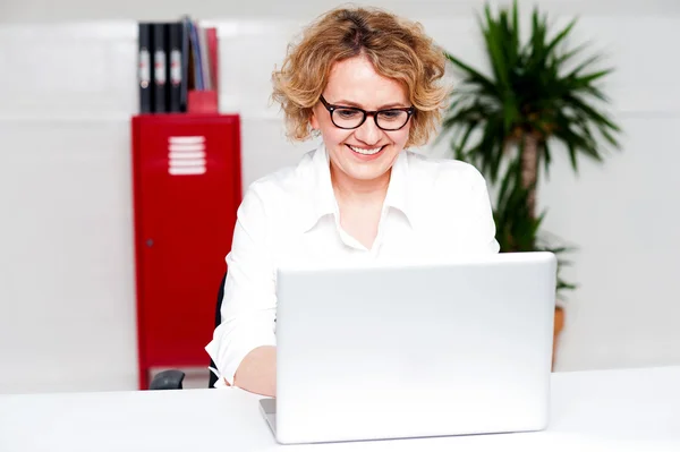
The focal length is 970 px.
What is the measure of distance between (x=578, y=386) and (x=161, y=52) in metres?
2.57

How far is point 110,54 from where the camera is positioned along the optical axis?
4.05 metres

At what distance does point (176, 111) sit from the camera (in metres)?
3.90

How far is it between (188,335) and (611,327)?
1908 millimetres

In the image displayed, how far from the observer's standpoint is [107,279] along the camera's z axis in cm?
421

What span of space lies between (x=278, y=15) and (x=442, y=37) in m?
0.72

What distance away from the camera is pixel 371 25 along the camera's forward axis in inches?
82.9

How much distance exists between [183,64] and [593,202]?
189 centimetres

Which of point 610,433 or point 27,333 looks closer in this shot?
point 610,433

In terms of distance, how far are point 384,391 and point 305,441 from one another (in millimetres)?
143

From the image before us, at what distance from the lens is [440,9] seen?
4234 mm

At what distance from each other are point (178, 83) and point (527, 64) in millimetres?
1442

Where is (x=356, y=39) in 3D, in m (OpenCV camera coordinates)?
(0.04, -0.40, 2.08)

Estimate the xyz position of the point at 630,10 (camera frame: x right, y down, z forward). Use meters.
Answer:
(1.29, -0.95, 4.27)

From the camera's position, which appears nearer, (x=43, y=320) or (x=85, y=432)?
(x=85, y=432)

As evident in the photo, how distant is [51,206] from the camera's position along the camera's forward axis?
163 inches

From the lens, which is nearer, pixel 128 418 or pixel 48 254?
pixel 128 418

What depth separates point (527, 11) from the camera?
13.9ft

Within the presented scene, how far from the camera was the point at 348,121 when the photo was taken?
6.73ft

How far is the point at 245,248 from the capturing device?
2.07m

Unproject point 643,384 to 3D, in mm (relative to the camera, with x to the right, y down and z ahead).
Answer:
(560, 293, 1785)
